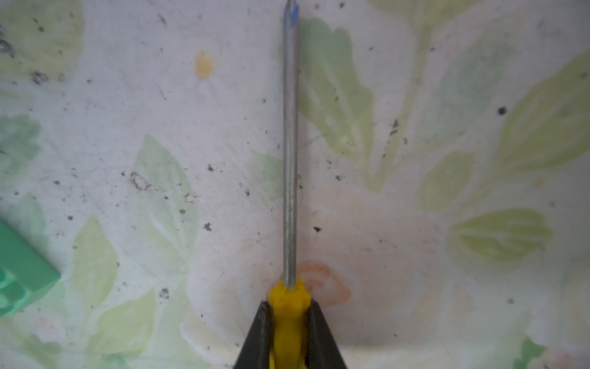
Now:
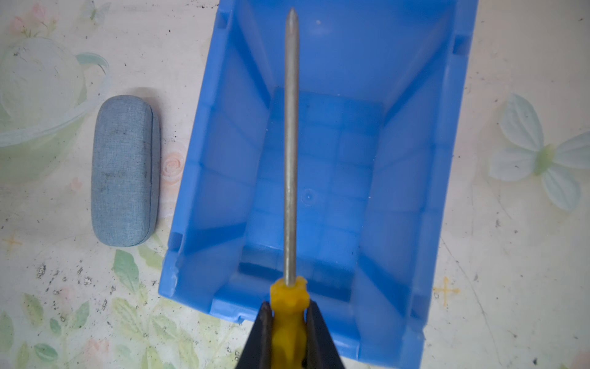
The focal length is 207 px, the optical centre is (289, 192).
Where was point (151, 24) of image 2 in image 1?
out of view
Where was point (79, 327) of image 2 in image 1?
out of view
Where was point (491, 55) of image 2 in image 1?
out of view
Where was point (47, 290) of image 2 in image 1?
out of view
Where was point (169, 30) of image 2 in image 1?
out of view
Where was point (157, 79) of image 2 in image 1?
out of view
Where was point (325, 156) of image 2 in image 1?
out of view
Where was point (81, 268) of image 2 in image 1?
out of view
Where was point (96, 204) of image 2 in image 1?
out of view
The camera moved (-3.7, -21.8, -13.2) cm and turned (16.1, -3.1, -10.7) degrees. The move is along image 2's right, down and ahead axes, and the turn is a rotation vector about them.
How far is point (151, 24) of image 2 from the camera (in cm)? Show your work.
In image 1: out of view, so can't triangulate
Depth by eye ≈ 27.0 cm
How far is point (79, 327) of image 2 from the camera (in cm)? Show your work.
In image 1: out of view, so can't triangulate
Depth by eye ≈ 25.7 cm
